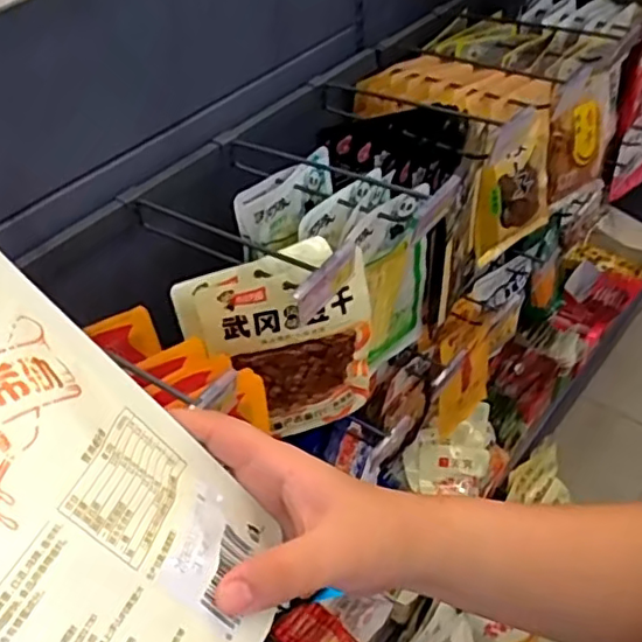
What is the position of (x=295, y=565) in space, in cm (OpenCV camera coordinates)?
(-1.0, 10.1, 27.4)

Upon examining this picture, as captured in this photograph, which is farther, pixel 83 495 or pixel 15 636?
pixel 83 495

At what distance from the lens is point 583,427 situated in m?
1.695

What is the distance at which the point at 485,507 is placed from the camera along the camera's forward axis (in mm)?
345

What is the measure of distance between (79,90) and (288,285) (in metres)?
0.280

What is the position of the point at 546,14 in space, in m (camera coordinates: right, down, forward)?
(0.368, -0.497, 1.129)

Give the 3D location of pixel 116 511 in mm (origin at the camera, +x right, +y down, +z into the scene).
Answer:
(-80, 75, 260)

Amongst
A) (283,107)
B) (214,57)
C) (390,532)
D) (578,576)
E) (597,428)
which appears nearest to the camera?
(390,532)

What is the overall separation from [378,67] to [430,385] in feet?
1.548

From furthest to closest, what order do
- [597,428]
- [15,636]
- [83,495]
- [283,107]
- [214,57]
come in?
[597,428], [283,107], [214,57], [83,495], [15,636]

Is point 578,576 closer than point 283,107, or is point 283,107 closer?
point 578,576

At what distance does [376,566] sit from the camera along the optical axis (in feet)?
0.960

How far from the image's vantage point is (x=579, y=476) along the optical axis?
5.643 ft

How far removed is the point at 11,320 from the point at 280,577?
151 mm

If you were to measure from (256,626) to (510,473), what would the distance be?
46.45 inches

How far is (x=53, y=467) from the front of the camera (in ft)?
0.817

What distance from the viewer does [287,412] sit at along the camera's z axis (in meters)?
0.755

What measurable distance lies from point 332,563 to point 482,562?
3.60 inches

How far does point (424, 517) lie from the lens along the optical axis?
1.063 ft

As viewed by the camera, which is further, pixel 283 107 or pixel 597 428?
pixel 597 428

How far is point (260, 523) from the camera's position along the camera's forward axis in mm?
323

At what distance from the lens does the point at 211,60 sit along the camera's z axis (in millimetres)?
736

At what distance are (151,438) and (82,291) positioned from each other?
1.789ft
